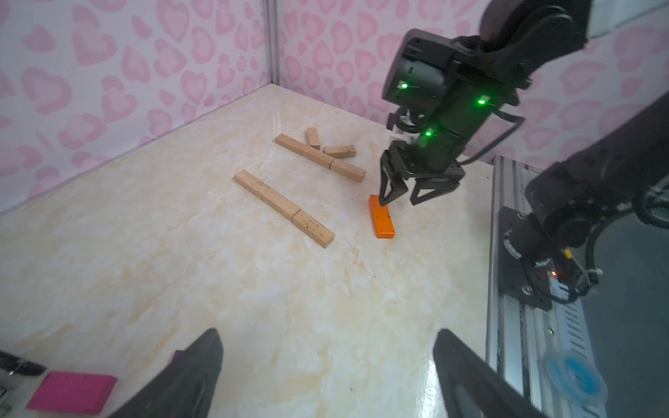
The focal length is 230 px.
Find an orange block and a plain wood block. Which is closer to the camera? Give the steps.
Orange block: at (382, 219), depth ≈ 42.2 cm
Plain wood block: at (340, 166), depth ≈ 50.8 cm
Comparison: 42.2 < 50.8
Closer: orange block
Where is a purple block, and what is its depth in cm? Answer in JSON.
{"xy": [68, 392], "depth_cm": 22.9}
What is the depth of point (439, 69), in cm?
24.6
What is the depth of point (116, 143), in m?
0.494
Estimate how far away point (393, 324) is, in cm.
31.8
